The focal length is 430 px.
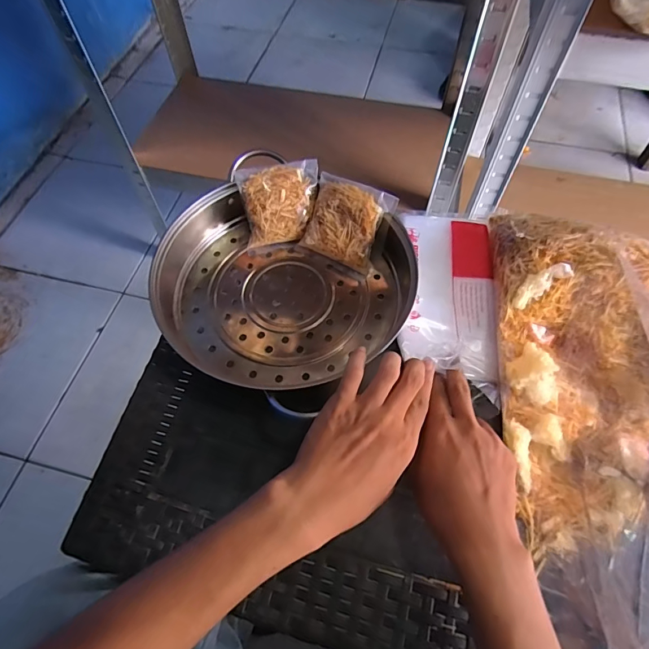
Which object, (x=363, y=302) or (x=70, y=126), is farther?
(x=70, y=126)

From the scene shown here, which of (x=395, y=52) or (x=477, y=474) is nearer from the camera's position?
(x=477, y=474)

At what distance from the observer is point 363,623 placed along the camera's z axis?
336 mm

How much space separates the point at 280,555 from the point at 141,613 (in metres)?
0.087

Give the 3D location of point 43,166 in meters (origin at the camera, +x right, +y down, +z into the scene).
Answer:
(-0.796, -0.446, 1.212)

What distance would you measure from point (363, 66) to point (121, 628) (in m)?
1.662

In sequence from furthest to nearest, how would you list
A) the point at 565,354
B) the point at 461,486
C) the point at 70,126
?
the point at 70,126
the point at 565,354
the point at 461,486

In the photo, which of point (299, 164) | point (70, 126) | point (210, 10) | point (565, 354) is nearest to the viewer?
point (565, 354)

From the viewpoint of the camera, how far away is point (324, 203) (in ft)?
1.578

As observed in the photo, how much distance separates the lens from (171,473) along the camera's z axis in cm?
38.7

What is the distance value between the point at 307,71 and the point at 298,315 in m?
1.342

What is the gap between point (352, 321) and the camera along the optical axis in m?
0.462

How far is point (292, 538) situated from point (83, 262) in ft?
3.565

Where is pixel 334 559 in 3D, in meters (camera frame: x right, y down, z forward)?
(0.008, 0.195, 0.355)

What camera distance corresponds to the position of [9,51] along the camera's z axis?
41.63 inches

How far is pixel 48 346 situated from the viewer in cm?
93.0

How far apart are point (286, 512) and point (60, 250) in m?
1.114

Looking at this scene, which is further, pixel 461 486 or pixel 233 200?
pixel 233 200

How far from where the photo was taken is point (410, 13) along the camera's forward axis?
1663 millimetres

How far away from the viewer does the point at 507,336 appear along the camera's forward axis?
0.413 meters

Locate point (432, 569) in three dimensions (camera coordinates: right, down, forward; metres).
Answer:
(0.089, 0.201, 0.351)

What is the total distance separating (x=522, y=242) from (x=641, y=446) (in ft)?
0.717

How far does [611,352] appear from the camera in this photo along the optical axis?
1.360 feet
